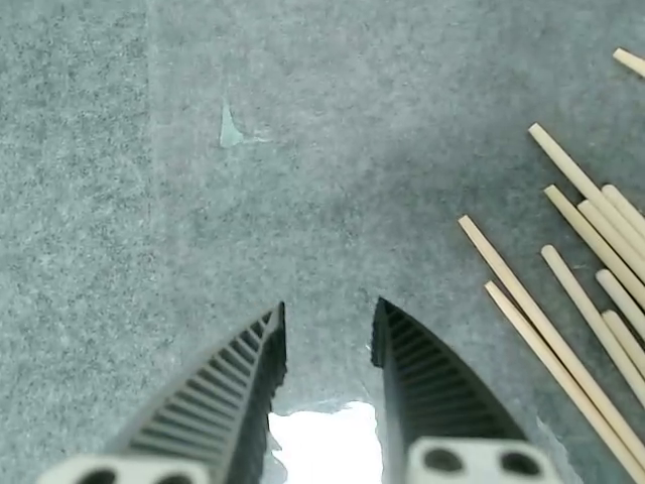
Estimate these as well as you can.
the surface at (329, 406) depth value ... 21.5 cm
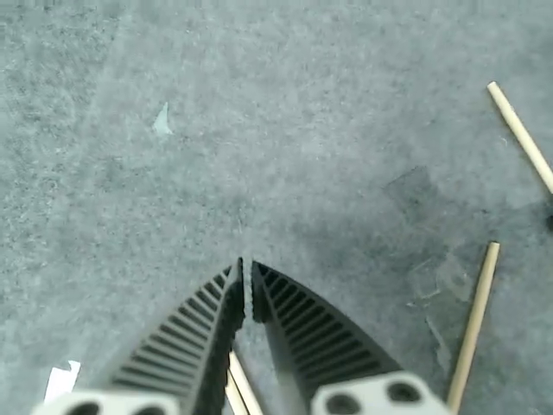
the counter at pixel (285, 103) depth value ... 22.5 cm
